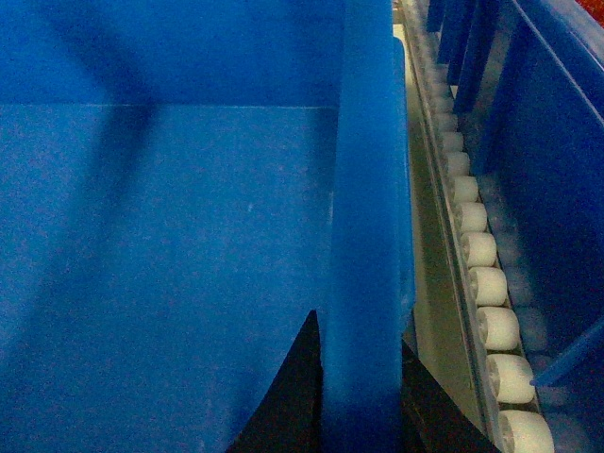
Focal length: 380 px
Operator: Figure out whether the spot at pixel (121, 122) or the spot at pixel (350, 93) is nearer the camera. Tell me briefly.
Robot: the spot at pixel (350, 93)
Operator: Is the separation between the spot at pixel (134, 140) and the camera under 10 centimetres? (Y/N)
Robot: N
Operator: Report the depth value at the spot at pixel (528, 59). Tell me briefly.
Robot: Somewhere near 22.8 centimetres.
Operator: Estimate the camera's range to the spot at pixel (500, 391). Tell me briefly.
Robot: Close to 25.1 centimetres.
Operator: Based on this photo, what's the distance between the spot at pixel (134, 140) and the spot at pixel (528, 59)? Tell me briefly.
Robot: Just about 28.5 centimetres.
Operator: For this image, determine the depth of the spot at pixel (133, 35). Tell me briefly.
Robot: Around 26.0 centimetres.
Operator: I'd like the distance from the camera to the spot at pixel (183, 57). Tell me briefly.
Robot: Estimated at 27.0 centimetres.
